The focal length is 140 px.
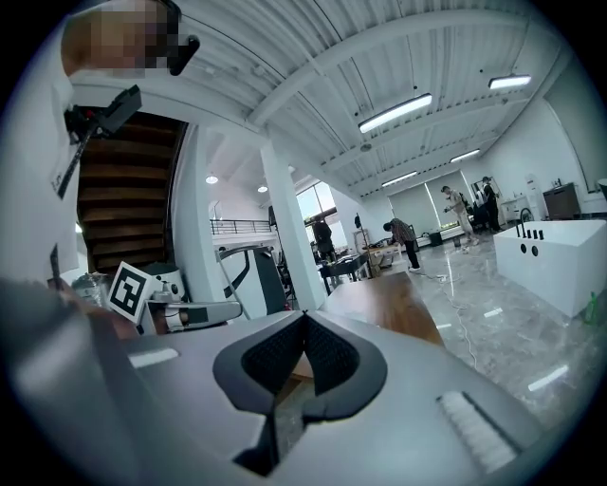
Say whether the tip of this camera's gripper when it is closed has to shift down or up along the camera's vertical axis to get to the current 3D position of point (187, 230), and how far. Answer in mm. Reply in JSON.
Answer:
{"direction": "up", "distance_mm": 152}

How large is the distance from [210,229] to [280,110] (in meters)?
1.69

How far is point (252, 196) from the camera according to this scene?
818.9 cm

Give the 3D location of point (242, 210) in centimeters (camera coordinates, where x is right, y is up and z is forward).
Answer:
(-351.6, 168.3, 754.7)

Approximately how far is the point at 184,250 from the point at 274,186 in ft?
4.16

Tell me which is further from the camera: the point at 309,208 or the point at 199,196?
the point at 309,208

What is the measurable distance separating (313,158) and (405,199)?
12.125 ft

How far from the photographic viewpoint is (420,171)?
3606 millimetres

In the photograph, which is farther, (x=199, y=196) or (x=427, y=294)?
(x=427, y=294)

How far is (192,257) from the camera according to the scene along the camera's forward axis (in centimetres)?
111.7

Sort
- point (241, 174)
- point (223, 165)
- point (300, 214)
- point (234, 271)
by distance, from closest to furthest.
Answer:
point (234, 271), point (300, 214), point (223, 165), point (241, 174)

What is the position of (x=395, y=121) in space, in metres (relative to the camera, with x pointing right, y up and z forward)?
(1.607, 2.095, 1.840)

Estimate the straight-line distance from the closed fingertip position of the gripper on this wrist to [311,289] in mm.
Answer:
1380

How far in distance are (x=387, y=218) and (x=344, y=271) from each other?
4264mm

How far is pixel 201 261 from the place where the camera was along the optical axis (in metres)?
0.93

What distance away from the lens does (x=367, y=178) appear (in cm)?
399.1

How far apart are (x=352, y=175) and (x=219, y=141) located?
14.140 feet

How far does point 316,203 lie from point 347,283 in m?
6.12

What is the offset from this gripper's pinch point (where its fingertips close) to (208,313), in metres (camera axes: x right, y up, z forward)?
(-0.119, -0.043, 0.047)

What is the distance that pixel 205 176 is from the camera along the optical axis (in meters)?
1.04

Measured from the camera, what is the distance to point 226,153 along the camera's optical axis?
14.394 feet

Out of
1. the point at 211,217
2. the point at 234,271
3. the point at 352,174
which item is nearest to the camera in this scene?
the point at 234,271

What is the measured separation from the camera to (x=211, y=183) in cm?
601.9

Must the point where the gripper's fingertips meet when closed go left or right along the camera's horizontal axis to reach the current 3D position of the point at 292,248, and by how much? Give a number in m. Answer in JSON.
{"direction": "left", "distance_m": 0.126}

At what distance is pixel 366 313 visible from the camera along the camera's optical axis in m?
0.62

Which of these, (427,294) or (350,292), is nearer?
(350,292)

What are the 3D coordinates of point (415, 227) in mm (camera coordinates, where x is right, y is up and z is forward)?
(3808, 445, 4196)
